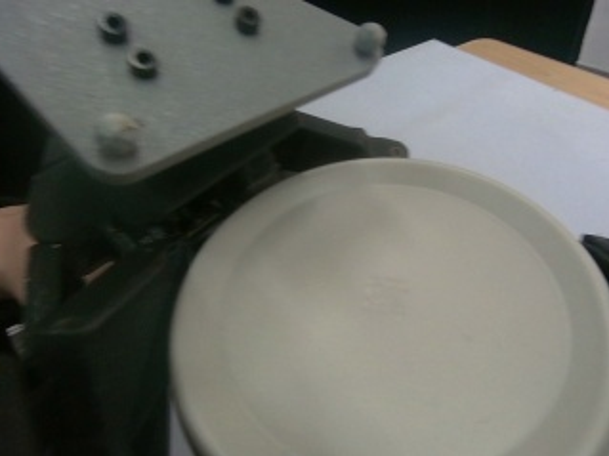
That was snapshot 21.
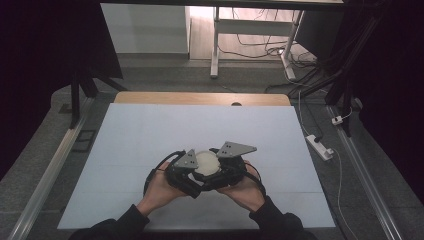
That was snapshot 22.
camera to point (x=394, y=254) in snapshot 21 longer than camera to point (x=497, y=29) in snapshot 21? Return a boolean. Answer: false
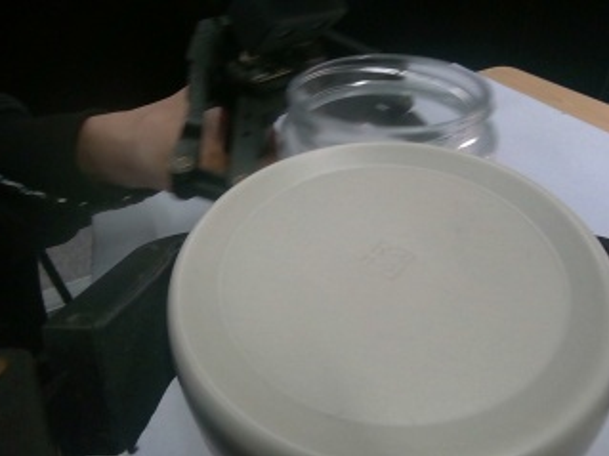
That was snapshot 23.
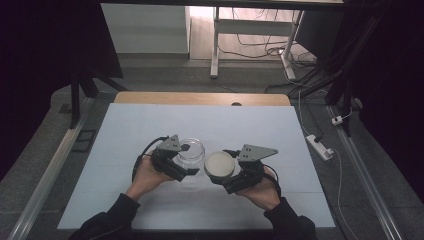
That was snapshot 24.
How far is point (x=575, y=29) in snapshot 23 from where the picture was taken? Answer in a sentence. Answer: I'd say 1.172 m.
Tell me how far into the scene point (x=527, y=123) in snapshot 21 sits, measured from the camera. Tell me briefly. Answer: Estimated at 0.387 m.
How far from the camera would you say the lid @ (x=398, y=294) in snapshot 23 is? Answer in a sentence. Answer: The lid @ (x=398, y=294) in snapshot 23 sits about 0.070 m away.
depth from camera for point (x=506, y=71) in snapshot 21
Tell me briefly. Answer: Close to 0.468 m.
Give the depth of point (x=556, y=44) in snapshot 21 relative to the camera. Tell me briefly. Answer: 1.304 m from the camera.
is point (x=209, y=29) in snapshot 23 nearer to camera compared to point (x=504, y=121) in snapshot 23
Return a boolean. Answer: true
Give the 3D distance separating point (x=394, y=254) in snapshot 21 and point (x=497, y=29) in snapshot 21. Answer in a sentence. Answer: I'd say 1.333 m.
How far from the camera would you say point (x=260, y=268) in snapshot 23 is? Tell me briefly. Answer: Approximately 0.076 m.
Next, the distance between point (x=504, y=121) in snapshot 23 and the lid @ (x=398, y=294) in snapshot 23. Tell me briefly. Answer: approx 0.454 m
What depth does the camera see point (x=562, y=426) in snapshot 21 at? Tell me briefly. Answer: 0.055 m, roughly.
